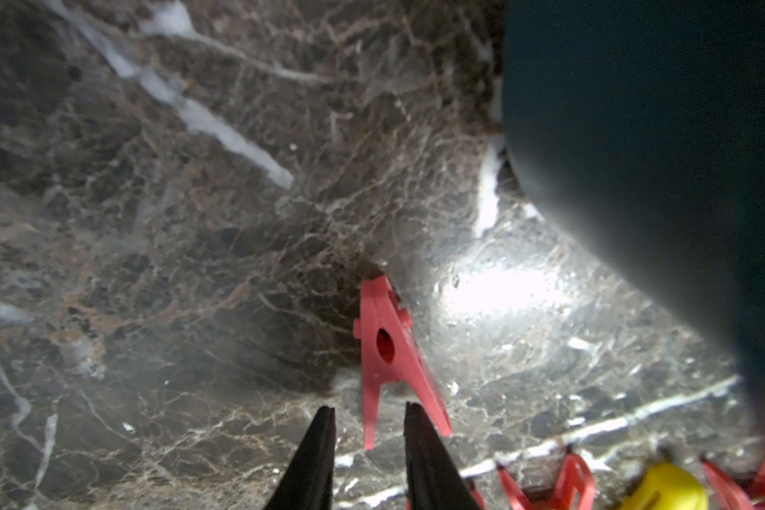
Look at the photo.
1. hmm, the red clothespin at column 576, row 482... left of my hand or right?
Right
2. in the cam frame, jaws up or down toward the red clothespin at column 576, row 482
Down
